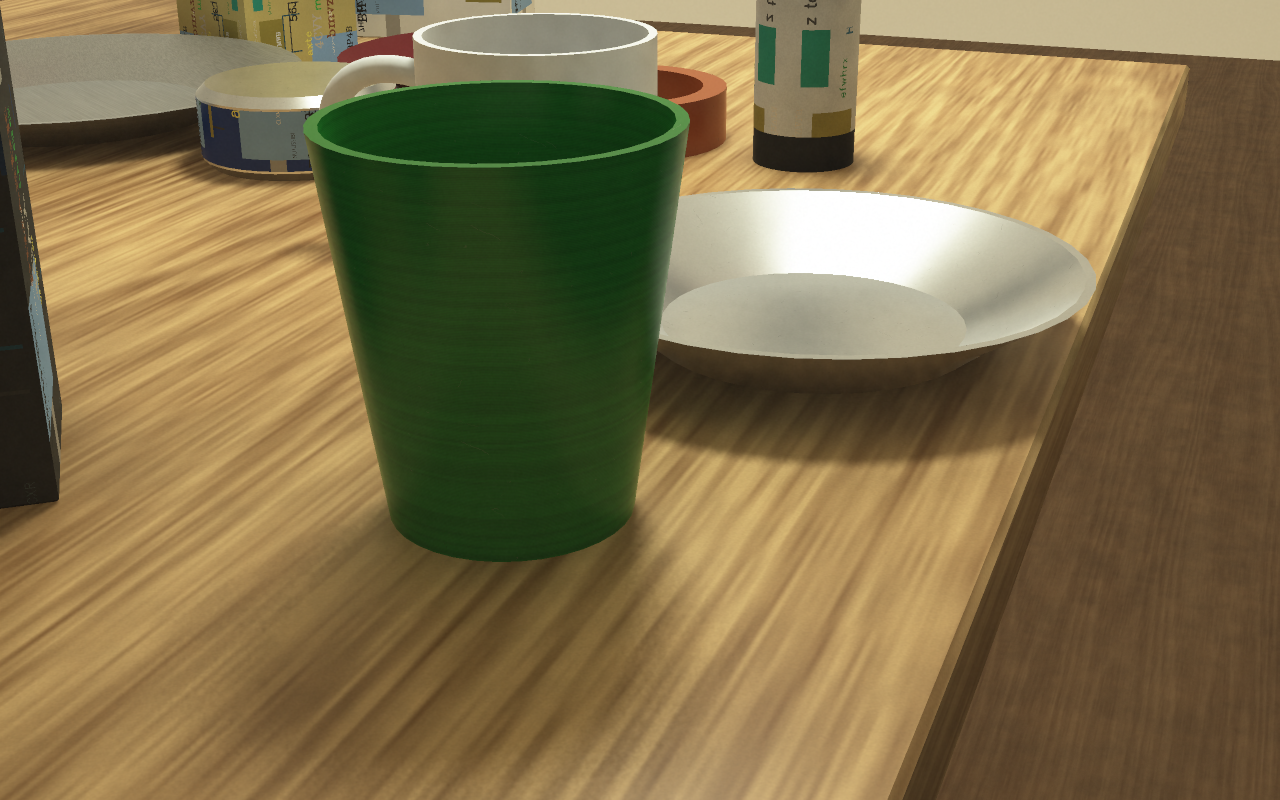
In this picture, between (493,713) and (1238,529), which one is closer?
(493,713)

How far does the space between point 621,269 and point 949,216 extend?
0.771ft

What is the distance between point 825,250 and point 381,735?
0.967 ft

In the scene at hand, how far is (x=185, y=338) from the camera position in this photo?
1.635ft

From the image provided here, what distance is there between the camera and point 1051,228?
1.980 ft

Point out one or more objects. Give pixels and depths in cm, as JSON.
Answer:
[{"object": "cup", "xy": [503, 299], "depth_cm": 33.1}]

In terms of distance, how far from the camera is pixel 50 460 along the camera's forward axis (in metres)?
0.388

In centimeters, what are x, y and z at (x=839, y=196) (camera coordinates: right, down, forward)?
(7.0, -7.1, 56.3)

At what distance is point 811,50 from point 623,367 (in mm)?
344

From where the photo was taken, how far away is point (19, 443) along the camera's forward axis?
1.262 ft

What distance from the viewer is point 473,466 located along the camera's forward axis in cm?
35.2

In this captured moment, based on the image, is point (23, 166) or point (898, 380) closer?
point (23, 166)

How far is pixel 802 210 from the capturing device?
1.839 feet

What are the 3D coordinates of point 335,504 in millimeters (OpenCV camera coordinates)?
(-74, 25, 392)

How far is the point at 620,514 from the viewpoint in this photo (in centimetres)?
37.7

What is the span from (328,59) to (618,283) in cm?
60.7

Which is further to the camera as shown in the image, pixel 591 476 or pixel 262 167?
pixel 262 167

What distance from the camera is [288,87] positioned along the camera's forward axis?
2.215 ft
